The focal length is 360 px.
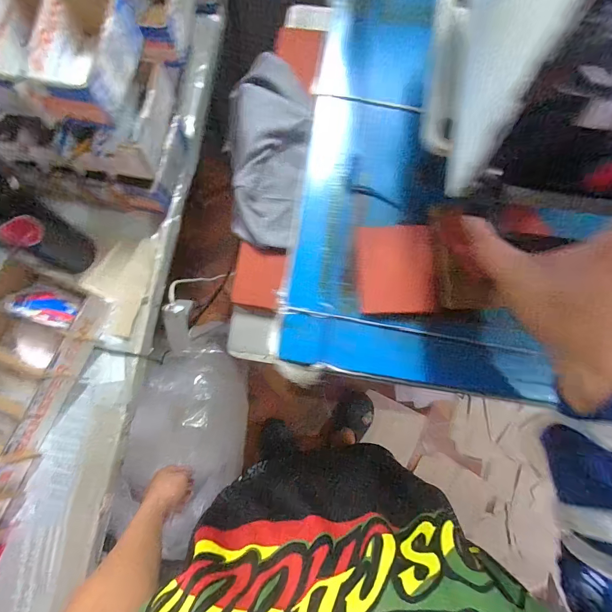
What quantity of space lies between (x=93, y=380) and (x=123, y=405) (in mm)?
69

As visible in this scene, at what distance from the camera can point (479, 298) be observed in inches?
14.02

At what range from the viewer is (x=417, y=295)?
14.63 inches

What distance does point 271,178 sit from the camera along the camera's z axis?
53.1cm

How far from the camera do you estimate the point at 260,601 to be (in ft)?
0.682

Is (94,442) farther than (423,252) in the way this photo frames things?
Yes

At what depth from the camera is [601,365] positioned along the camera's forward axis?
0.244m

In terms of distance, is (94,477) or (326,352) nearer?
(326,352)

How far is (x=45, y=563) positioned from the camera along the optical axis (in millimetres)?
522

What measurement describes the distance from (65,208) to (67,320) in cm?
21.3

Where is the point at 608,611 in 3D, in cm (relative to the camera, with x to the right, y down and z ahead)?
(20.1, 20.4, 24.1)

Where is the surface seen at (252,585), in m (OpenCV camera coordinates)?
(-0.035, 0.183, 0.223)

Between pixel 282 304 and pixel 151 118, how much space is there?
40.1 cm

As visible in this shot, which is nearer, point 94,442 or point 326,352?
point 326,352

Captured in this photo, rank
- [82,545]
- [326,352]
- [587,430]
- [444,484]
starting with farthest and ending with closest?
1. [444,484]
2. [82,545]
3. [326,352]
4. [587,430]

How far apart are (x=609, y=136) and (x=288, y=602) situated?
345 mm

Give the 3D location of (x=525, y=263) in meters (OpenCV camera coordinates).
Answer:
(0.152, -0.028, 0.263)

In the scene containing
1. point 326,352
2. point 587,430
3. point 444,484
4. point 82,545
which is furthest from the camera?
point 444,484

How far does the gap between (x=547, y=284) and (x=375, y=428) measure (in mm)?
1197

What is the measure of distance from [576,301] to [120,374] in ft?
2.016

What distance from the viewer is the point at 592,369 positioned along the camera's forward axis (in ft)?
0.813

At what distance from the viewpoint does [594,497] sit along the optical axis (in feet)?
0.849

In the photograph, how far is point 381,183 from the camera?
399 millimetres
